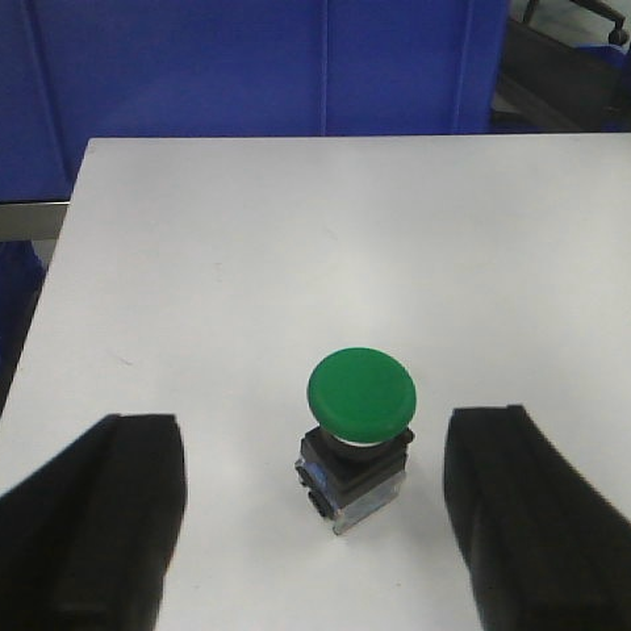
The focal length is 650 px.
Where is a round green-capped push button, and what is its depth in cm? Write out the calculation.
Position in the image: (360, 393)
Edge pixels: (308, 395), (414, 395)
Size in the image = 414 − 308 = 106 px
Physical size ≈ 3.6 cm
Distance from the camera = focal length × physical size ÷ size in the image = 650 × 3.6 ÷ 106 = 22.1 cm
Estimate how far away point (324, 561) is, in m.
0.25
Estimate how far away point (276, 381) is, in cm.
31.7
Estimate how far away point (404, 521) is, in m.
0.27
